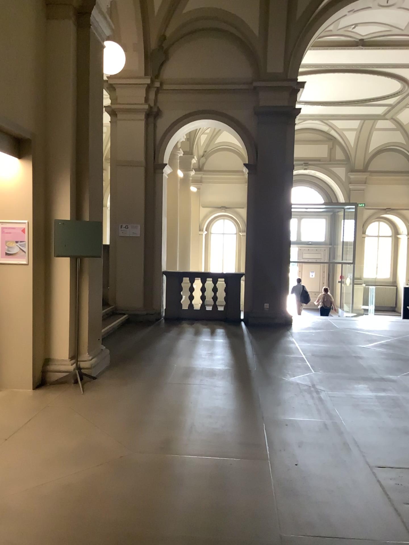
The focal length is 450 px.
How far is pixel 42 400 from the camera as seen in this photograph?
4.49 metres

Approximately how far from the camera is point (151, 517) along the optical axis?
257 cm

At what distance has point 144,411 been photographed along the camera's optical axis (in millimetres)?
4219

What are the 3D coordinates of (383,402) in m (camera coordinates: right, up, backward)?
(1.80, -1.36, -4.56)

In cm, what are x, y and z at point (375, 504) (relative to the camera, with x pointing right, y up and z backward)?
(105, -146, -278)

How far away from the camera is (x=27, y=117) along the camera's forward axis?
4727mm

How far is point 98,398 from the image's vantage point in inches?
179

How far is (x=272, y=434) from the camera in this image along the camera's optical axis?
377 cm

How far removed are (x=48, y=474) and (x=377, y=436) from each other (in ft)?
8.42

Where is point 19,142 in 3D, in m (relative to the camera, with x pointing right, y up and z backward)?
(-1.88, 1.26, -4.62)

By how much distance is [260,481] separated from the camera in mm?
3012

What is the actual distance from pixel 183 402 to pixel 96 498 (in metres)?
1.77

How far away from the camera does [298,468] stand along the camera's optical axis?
3.19 m

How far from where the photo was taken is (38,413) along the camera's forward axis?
4.12 meters

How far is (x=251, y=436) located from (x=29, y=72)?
419cm
